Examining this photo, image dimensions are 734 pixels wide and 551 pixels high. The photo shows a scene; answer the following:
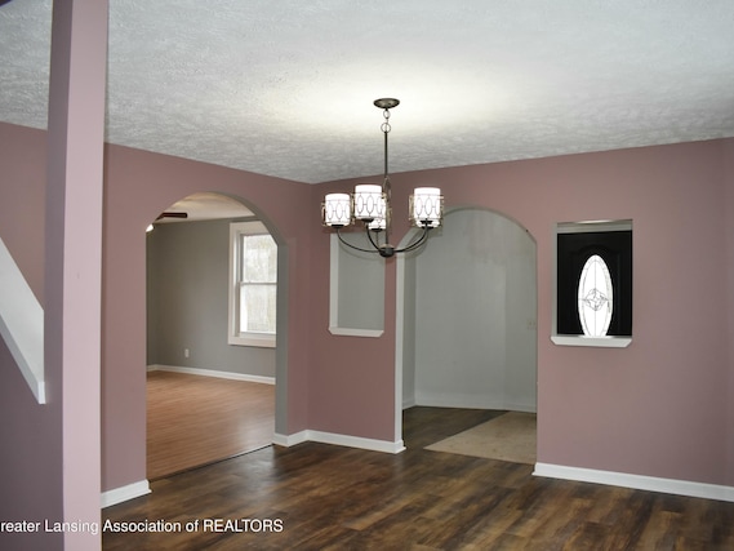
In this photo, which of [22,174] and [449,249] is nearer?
[22,174]

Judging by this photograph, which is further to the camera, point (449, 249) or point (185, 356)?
point (185, 356)

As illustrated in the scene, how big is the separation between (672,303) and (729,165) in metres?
0.99

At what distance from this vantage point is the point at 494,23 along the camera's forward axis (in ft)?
7.98

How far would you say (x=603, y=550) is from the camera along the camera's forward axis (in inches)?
140

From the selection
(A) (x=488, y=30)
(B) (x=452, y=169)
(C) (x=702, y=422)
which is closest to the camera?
(A) (x=488, y=30)

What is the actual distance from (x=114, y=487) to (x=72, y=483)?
8.66ft

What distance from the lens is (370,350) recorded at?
5.78 m

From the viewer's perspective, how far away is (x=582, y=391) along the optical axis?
4.83 m

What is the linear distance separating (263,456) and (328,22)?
13.2 feet

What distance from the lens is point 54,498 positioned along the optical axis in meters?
2.02

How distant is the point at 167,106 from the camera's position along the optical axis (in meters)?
3.54

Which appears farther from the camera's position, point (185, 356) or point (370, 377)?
point (185, 356)

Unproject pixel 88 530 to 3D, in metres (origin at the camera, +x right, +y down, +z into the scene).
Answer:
(-0.85, 0.78, 1.98)

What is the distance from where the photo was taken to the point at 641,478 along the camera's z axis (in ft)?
15.1

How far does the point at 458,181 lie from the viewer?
5.37 meters

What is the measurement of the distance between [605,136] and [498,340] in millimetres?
3684

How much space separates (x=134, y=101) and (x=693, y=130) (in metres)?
3.39

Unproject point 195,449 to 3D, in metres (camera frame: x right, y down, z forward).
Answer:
(-1.51, 1.53, 5.71)

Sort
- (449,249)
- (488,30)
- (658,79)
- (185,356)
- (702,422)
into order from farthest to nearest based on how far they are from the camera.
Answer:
1. (185,356)
2. (449,249)
3. (702,422)
4. (658,79)
5. (488,30)

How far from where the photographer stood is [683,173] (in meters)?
4.51

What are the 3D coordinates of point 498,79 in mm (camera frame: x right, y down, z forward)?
(627, -934, 3101)

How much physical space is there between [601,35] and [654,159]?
2.35m
